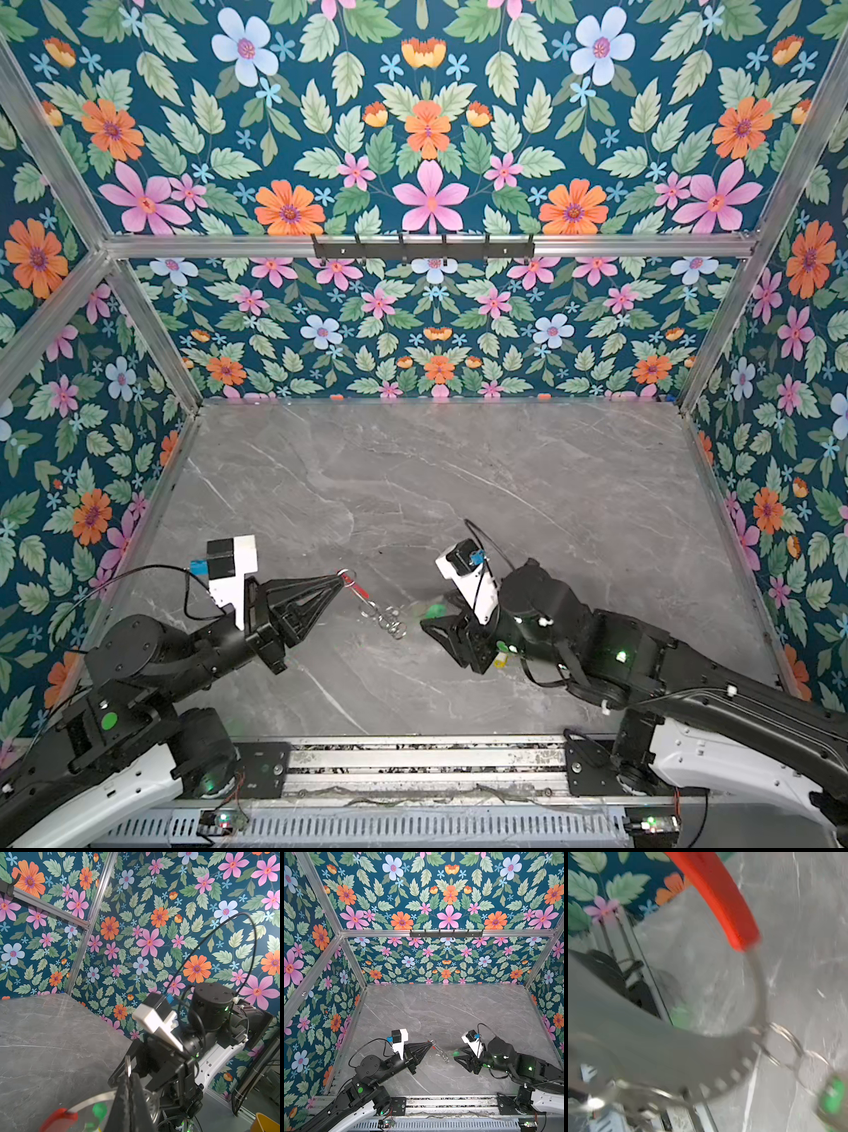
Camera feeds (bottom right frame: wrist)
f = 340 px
Which sits in front relative to the camera, point (629, 968) or point (592, 1117)? Tell me briefly. Of point (592, 1117) and point (629, 968), the one nearer the lens is point (592, 1117).
Check whether the distance from the camera to point (594, 932) exceeds 20 inches. (yes/no) Yes.
What's the distance to point (678, 957) from the camera position? No need to be exact. Tell me briefly. The depth of point (678, 957) is 22 inches.
I'd like the distance from the camera to point (686, 975). No need to be exact. Tell me briefly. In camera coordinates, point (686, 975) has a depth of 20 inches.
Point (790, 905) — depth? No need to be exact. Tell me briefly. Seen from the camera, point (790, 905) lies at a depth of 19 inches.
Give me the depth of point (776, 938). No need to be exact. Tell me briefly. Measured from the camera, point (776, 938) is 18 inches away.
